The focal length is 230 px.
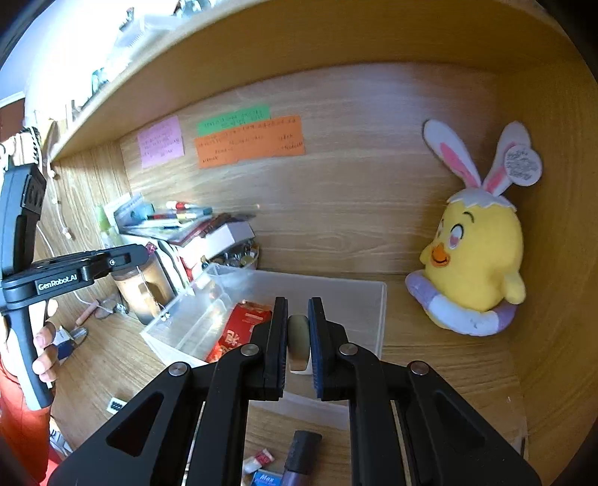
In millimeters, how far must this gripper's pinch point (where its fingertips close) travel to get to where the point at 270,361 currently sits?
59

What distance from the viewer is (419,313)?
0.29 meters

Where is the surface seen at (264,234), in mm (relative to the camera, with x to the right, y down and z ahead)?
(-57, -27, 426)

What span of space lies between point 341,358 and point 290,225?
0.34 m

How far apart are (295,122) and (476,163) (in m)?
0.28

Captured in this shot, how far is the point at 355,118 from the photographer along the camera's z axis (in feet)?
0.93

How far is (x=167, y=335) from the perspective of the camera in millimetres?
255

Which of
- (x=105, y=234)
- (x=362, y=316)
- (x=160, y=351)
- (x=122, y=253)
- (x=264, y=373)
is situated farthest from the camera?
(x=105, y=234)

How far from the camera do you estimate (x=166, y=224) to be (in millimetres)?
361

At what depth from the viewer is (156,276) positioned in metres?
0.33

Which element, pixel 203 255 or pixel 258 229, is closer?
pixel 203 255

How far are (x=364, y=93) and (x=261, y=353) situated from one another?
0.33 meters

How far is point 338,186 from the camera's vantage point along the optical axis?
34.3 centimetres

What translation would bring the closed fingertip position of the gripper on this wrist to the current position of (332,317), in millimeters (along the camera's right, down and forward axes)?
(51, 59, 180)

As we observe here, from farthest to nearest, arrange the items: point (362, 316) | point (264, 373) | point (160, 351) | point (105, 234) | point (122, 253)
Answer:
point (105, 234)
point (362, 316)
point (160, 351)
point (122, 253)
point (264, 373)

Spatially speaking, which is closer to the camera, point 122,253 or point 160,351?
point 122,253

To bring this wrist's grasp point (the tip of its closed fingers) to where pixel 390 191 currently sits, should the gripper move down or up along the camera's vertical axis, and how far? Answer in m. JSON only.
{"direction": "up", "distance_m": 0.122}

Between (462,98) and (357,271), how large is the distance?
1.123ft

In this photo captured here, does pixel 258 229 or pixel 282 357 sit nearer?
pixel 282 357

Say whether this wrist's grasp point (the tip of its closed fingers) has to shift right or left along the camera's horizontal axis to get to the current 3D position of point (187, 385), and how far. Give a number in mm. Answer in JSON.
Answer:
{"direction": "left", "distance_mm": 34}

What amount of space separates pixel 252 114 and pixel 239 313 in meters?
0.30

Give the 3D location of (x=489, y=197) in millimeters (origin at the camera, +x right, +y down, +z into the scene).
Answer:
(220, -58, 189)

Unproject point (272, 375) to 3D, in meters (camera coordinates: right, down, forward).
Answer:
(-0.007, 0.040, 0.066)

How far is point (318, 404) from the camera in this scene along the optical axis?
146mm

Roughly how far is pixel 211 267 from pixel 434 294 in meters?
0.31

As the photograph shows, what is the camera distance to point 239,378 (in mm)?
60

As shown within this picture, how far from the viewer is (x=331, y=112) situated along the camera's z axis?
28.9 centimetres
